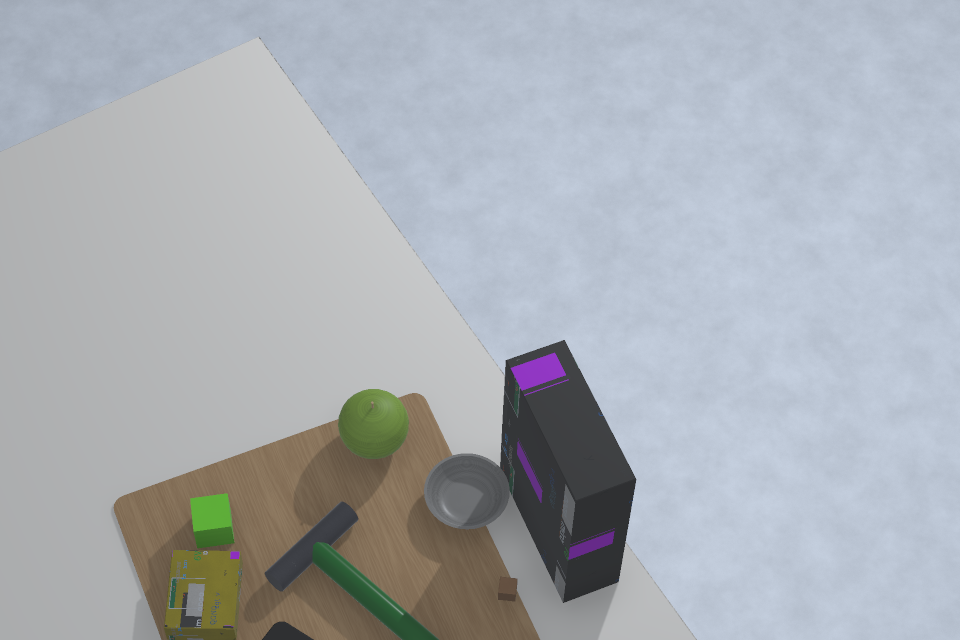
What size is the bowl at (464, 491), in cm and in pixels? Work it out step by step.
Real size ≈ 8.9 cm
Edge pixels: (424, 491), (509, 491)
Apparent size = 509 - 424 = 85 px
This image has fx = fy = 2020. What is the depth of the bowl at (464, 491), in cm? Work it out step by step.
Depth = focal length * real size / apparent size = 2020 * 8.9 / 85 = 211.5 cm
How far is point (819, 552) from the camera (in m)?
3.08
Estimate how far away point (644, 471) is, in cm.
315.6
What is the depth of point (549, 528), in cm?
201.3
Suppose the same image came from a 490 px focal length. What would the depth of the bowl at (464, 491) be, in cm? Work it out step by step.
Depth = focal length * real size / apparent size = 490 * 8.9 / 85 = 51.3 cm
